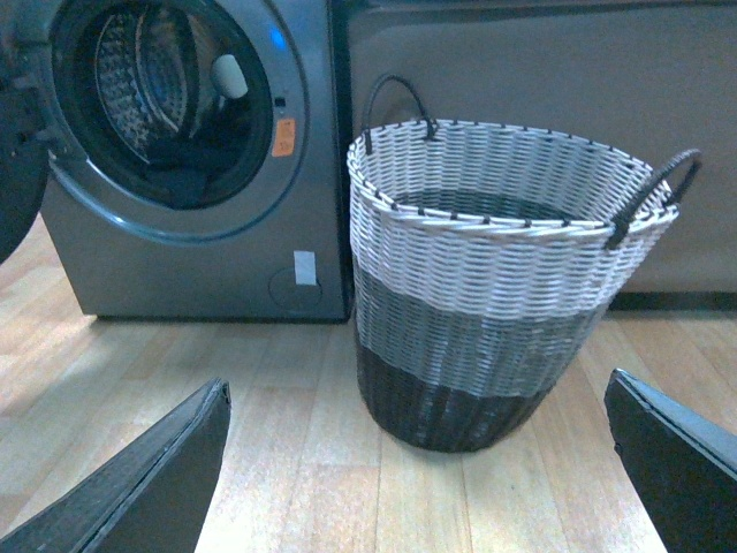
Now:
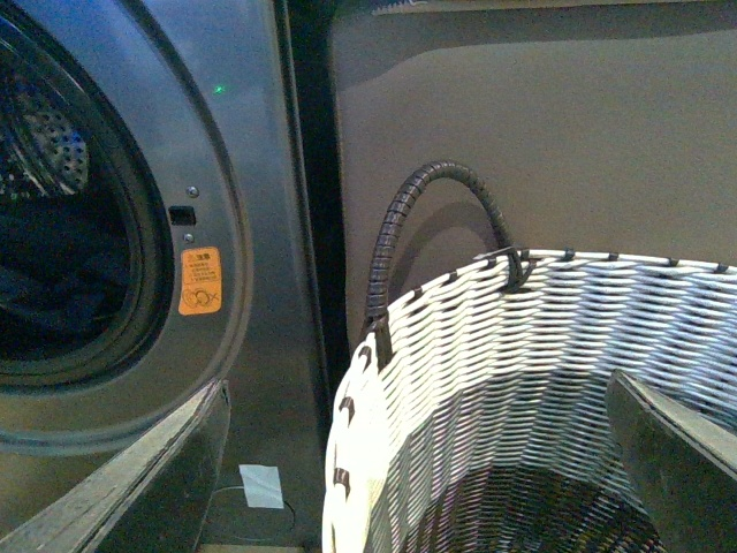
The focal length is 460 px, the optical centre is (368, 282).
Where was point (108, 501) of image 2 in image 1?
on the gripper
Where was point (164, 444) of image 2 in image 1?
on the gripper
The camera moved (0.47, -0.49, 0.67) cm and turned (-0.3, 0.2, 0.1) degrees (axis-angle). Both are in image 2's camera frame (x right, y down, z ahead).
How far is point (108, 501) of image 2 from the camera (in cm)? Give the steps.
Match in image 1: it moves with the camera, so can't triangulate
Depth: about 6.3 cm
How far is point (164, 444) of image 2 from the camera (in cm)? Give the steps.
Match in image 1: it moves with the camera, so can't triangulate
Depth: about 7.4 cm
